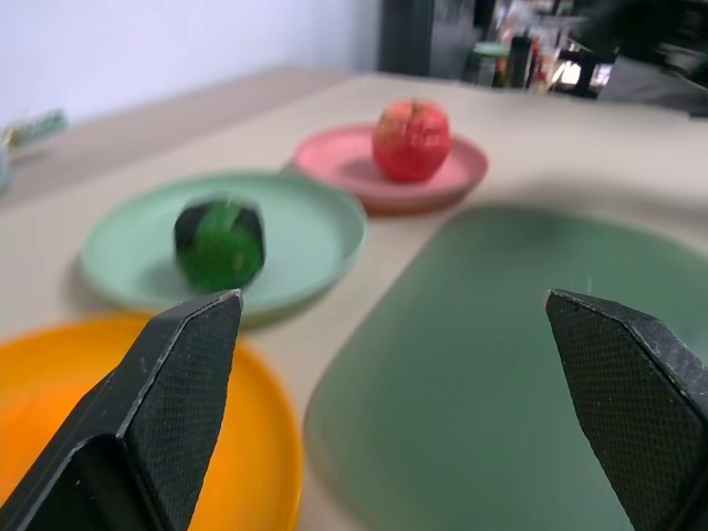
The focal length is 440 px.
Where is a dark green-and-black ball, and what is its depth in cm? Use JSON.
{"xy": [219, 246], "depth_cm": 25.3}
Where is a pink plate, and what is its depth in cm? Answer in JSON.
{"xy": [335, 157], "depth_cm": 45.2}
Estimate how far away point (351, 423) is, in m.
0.201
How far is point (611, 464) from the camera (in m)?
0.077
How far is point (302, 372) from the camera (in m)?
0.226
